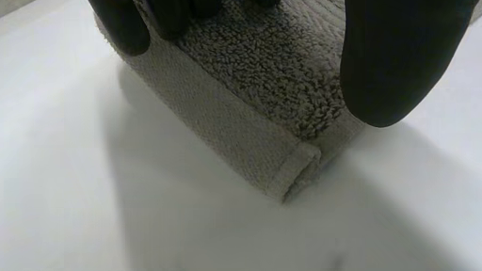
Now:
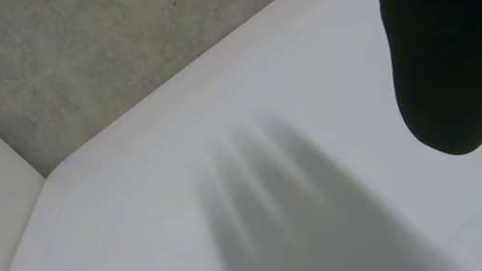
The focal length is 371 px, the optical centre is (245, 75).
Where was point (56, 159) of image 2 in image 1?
out of view
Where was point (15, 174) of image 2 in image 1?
out of view
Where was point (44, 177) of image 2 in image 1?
out of view
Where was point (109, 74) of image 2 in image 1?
out of view
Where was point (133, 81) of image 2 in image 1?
out of view
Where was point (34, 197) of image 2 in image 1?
out of view
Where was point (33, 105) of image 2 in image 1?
out of view
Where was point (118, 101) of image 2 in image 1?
out of view
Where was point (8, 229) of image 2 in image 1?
out of view
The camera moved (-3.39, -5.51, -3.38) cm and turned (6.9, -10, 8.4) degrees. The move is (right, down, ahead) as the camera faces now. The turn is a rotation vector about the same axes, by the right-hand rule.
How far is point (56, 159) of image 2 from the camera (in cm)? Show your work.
Match in image 1: out of view, so can't triangulate
Estimated depth ≈ 63.4 cm
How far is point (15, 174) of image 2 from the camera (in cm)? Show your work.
Match in image 1: out of view, so can't triangulate
Estimated depth ≈ 56.1 cm
